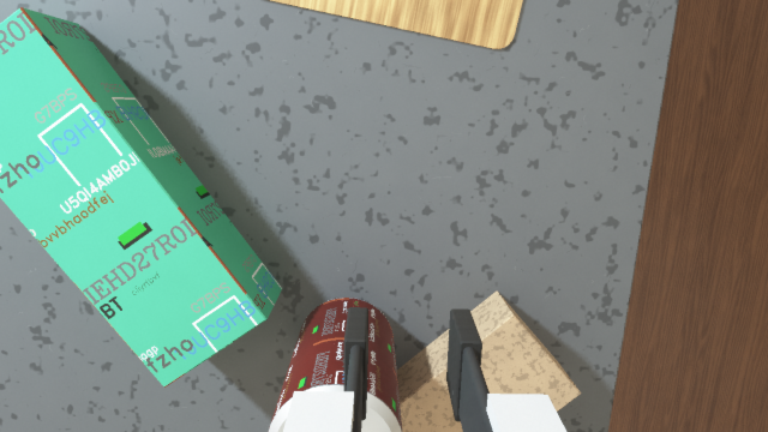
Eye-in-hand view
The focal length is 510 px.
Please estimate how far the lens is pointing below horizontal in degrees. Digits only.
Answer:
78
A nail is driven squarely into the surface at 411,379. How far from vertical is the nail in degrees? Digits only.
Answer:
90
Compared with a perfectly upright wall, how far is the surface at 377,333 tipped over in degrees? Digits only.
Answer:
0
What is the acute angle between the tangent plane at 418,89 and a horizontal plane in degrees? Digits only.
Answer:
0
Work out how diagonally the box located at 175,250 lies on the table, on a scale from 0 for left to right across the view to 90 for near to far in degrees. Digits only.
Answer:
56
